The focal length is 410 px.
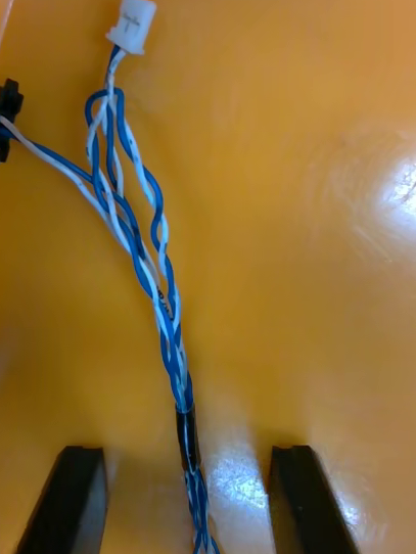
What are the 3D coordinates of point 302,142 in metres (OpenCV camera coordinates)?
(0.019, -0.027, 0.082)

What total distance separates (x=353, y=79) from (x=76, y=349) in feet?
0.268

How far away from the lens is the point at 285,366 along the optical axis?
9.7 cm

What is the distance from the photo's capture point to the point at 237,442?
103mm

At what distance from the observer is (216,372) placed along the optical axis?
3.80 inches

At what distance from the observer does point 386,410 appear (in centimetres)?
10.4

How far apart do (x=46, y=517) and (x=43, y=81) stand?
0.085m

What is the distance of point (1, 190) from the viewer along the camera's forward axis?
0.079 metres

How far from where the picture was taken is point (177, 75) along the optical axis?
76 millimetres

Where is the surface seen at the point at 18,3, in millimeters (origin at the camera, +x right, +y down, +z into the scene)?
(-34, -50, 69)

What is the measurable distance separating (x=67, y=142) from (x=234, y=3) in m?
0.041

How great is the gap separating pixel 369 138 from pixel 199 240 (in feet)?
0.132

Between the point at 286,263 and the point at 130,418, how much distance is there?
0.053 m

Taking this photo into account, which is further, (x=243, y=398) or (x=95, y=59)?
(x=243, y=398)

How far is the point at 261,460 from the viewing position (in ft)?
0.346

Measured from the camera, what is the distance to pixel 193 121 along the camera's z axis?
78mm

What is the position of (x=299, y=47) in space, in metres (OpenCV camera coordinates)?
(0.018, -0.044, 0.076)

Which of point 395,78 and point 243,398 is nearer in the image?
point 395,78

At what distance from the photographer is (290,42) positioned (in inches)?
2.97

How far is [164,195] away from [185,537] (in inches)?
3.68
